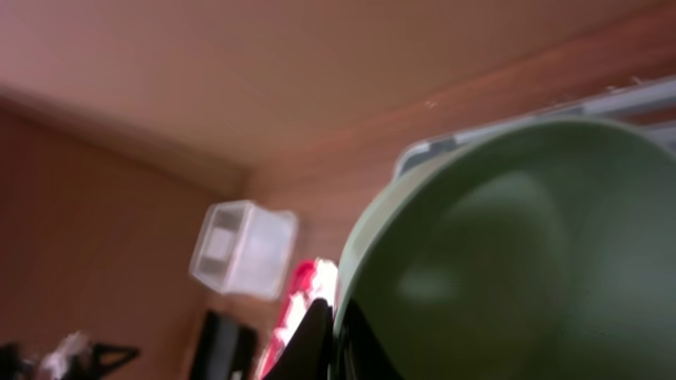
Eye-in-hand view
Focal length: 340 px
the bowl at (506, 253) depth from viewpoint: 0.13 meters
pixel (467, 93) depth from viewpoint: 0.43 meters
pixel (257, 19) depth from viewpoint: 0.44 meters
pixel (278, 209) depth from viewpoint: 0.81 meters
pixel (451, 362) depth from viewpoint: 0.14 meters
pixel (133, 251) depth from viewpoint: 0.98 meters
